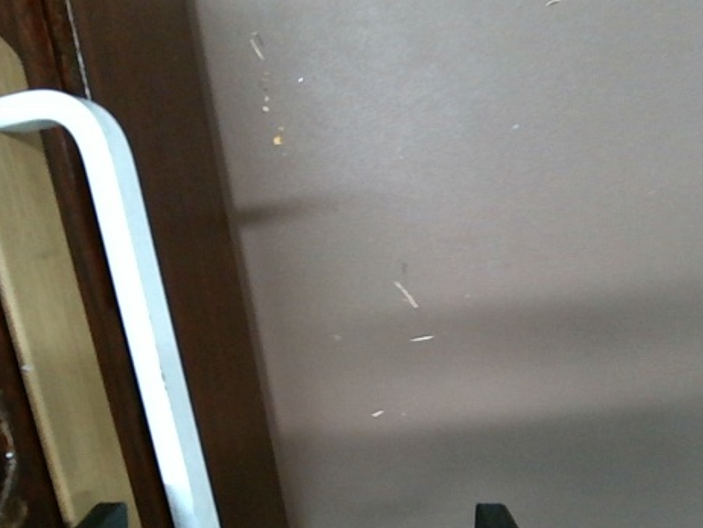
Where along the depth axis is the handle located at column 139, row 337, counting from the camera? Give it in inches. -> around 5.9 in
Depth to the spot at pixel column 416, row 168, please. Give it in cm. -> around 28.5 cm
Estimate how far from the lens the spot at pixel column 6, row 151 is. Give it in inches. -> around 6.0 in
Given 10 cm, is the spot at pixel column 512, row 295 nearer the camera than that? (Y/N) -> N
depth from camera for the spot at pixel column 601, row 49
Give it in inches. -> around 10.4 in
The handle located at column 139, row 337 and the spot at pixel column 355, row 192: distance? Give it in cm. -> around 16.0 cm
